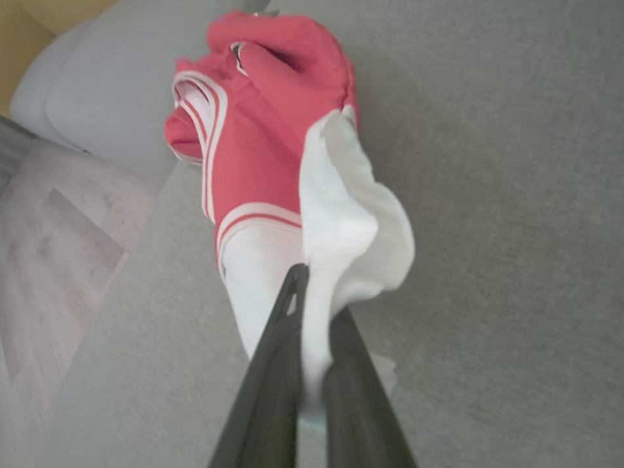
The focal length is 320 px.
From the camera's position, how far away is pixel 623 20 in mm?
173

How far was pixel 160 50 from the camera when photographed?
59.5cm

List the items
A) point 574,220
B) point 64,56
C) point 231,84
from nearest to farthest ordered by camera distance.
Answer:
point 574,220 → point 231,84 → point 64,56

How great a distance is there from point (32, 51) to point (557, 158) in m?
2.789

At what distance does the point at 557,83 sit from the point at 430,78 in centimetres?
7.1

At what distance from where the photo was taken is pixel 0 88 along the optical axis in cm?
189.5

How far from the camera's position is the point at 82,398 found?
0.287m

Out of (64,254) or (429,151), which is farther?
(64,254)

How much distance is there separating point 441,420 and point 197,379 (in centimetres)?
15.9

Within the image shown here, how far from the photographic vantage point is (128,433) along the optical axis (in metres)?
0.233

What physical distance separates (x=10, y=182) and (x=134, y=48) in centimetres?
276.6

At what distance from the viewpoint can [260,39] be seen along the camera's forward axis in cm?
24.7

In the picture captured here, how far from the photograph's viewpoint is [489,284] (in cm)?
15.3

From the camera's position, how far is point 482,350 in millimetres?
144

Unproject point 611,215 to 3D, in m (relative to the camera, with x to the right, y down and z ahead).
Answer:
(0.139, -0.009, 0.143)

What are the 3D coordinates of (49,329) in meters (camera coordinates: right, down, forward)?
(-1.017, 0.369, 1.176)

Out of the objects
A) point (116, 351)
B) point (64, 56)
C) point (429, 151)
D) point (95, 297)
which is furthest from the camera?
point (64, 56)

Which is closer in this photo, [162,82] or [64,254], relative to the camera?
[162,82]

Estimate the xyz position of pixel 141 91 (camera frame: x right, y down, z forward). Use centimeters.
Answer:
(-31.4, -26.2, 58.6)

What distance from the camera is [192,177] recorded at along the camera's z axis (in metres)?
0.323

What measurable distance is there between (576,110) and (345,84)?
0.126 m

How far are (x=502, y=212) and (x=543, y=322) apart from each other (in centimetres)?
5.7
